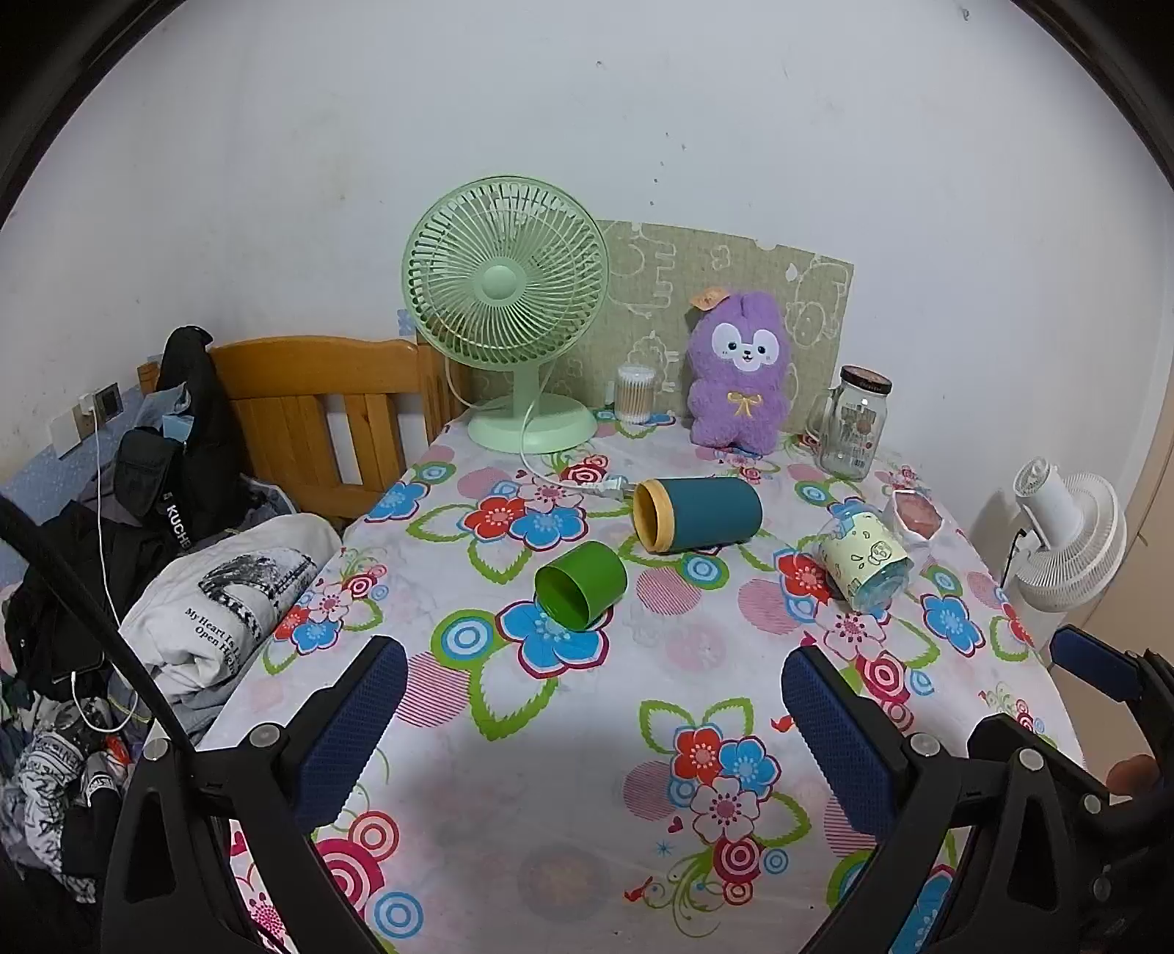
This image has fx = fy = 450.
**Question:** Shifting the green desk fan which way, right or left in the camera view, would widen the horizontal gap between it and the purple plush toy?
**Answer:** left

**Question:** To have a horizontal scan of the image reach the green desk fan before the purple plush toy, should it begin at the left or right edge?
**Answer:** left

